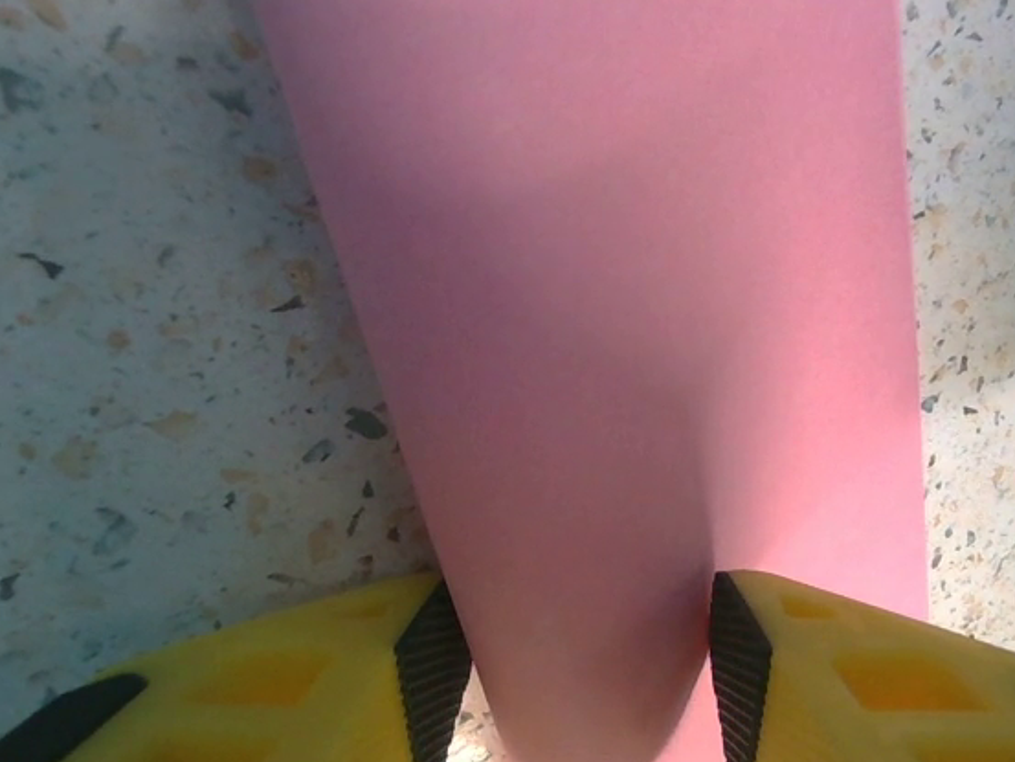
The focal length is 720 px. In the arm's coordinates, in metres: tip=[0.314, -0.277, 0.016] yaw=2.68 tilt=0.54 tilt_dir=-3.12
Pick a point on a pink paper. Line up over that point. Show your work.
Pink paper: pixel (602, 129)
Spot straight below the gripper: (571, 590)
Offset right in the image ≈ 0.004 m
Offset up in the image ≈ 0.059 m
Image right, in the arm's axes = (cos(yaw), sin(yaw)) = (cos(2.68), sin(2.68)) = (-0.895, 0.445)
Image up, in the arm's axes = (-sin(yaw), cos(yaw)) = (-0.445, -0.895)
Move = offset right × image right + offset up × image up = 0.004 × (-0.895, 0.445) + 0.059 × (-0.445, -0.895) = (-0.030, -0.051) m
New position = tip + move = (0.314, -0.277) + (-0.030, -0.051) = (0.284, -0.328) m
Length of the move = √((-0.030)² + (-0.051)²) = 0.059 m
Lined up before moving (within 0.02 m)? 0.059 ≥ 0.02, so no
